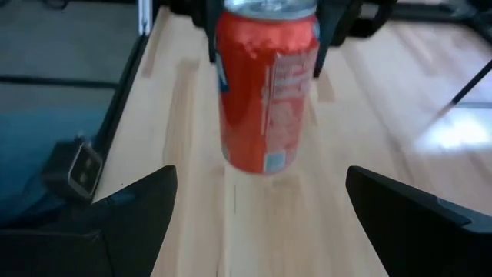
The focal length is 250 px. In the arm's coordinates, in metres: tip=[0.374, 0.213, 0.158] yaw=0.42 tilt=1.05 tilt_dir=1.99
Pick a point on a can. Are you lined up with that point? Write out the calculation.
Can: pixel (267, 92)
Where the gripper would land if lowered vertically: (253, 266)
Offset right in the image ≈ 0.003 m
Offset up in the image ≈ 0.060 m
Image right, in the arm's axes = (cos(yaw), sin(yaw)) = (cos(0.42), sin(0.42)) = (0.913, 0.408)
Image up, in the arm's axes = (-sin(yaw), cos(yaw)) = (-0.408, 0.913)
Move = offset right · image right + offset up · image up = 0.003 · (0.913, 0.408) + 0.060 · (-0.408, 0.913) = (-0.022, 0.056) m
Goal = tip + move = (0.374, 0.213) + (-0.022, 0.056) = (0.352, 0.269) m
Length of the move = √((-0.022)² + 0.056²) = 0.060 m
Lined up (within 0.02 m)? 0.060 ≥ 0.02, so no
